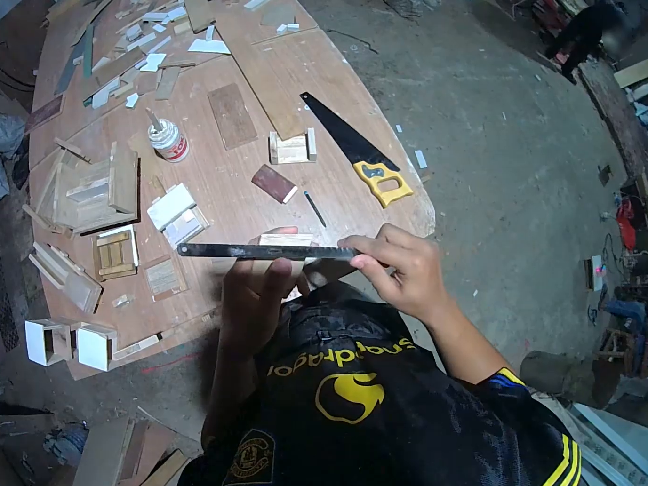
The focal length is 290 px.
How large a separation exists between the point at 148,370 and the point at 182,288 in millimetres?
1005

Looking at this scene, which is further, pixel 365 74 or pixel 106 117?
pixel 365 74

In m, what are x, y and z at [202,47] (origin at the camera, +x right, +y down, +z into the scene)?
(-0.393, -0.676, 0.762)

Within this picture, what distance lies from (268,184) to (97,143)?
2.070 ft

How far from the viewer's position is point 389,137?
0.78m

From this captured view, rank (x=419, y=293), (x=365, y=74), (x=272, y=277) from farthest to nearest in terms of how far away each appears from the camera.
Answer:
(x=365, y=74)
(x=419, y=293)
(x=272, y=277)

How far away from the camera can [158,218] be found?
61.8cm

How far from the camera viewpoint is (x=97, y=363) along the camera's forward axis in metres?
0.53

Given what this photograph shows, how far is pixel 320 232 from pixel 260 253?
0.48 meters

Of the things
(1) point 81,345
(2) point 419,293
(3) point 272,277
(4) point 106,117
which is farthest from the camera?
(4) point 106,117

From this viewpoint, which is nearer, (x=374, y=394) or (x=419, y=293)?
(x=374, y=394)

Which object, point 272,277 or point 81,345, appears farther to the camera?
point 81,345

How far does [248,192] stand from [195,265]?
230mm

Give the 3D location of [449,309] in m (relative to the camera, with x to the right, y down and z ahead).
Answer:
(0.155, 0.080, 0.325)

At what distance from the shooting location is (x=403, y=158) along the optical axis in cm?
78.4

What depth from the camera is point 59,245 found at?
2.064ft

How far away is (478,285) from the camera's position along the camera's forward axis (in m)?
1.62

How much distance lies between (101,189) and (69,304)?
345 mm

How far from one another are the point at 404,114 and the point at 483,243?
3.119 ft

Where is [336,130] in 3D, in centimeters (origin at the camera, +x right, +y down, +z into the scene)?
(4.1, -31.4, 76.7)

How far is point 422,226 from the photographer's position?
763 millimetres

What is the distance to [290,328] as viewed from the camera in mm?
485

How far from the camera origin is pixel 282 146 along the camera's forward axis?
741 millimetres
